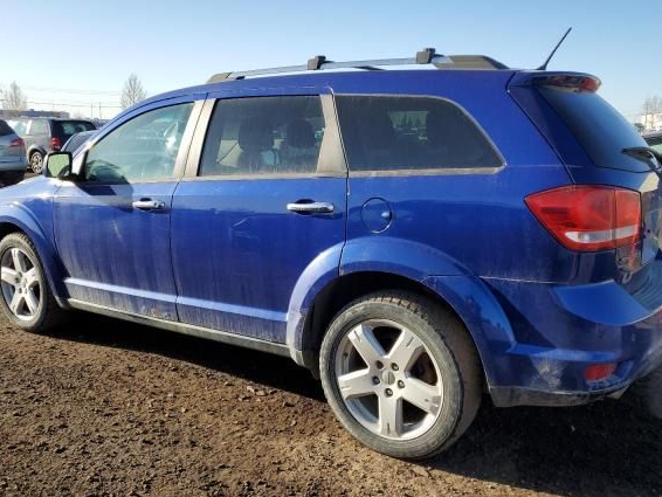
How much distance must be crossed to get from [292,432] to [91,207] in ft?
6.69

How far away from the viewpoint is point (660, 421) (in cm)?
331

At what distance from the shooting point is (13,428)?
10.6ft

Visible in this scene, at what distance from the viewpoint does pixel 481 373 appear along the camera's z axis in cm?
276

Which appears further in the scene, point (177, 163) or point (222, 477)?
point (177, 163)

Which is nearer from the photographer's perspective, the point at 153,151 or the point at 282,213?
the point at 282,213

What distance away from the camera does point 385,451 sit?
2.96 meters

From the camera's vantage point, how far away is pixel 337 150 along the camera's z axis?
3107mm

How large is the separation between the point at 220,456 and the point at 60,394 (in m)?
1.30

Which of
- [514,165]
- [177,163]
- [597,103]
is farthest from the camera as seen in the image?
[177,163]

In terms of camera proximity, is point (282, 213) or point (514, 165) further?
point (282, 213)

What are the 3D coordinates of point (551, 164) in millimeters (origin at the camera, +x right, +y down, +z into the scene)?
(921, -352, 2547)

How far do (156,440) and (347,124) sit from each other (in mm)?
1898

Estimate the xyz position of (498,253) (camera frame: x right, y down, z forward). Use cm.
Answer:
(71, 2, 257)

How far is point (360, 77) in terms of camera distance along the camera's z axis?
3149 millimetres

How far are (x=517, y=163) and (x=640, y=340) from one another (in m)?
0.92

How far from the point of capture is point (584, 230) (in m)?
2.47

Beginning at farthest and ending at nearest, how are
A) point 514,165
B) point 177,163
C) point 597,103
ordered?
point 177,163, point 597,103, point 514,165

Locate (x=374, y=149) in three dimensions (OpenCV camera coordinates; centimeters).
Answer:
(22, -49, 300)

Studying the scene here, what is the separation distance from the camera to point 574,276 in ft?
8.16

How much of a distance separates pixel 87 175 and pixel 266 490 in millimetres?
2590

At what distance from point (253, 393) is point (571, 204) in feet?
7.17

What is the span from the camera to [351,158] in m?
3.05
